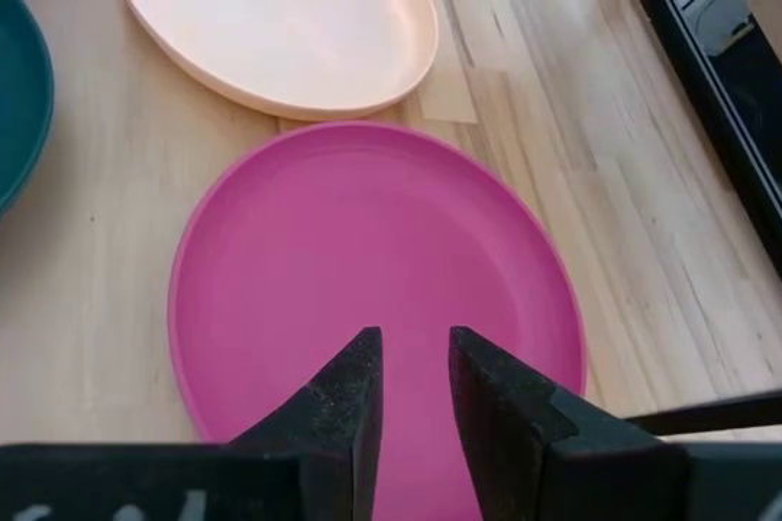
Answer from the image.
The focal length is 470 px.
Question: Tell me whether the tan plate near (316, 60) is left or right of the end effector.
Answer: left

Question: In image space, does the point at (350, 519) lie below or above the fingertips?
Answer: below

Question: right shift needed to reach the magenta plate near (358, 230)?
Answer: no

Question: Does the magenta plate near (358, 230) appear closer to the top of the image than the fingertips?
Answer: yes

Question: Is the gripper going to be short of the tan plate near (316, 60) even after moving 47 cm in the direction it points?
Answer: no

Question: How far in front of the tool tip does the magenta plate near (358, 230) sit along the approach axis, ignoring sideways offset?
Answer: 134 mm

